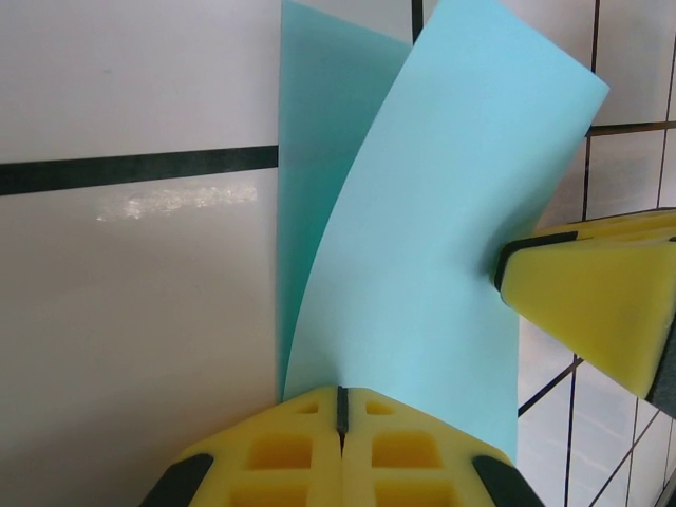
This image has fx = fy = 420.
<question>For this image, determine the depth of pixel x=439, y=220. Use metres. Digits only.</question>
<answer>0.109</answer>
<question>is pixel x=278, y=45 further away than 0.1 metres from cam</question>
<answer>No</answer>
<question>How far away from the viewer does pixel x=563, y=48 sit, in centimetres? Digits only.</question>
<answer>13.9</answer>
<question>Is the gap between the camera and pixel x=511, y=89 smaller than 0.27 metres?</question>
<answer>Yes</answer>
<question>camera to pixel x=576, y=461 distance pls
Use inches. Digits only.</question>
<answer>8.1</answer>
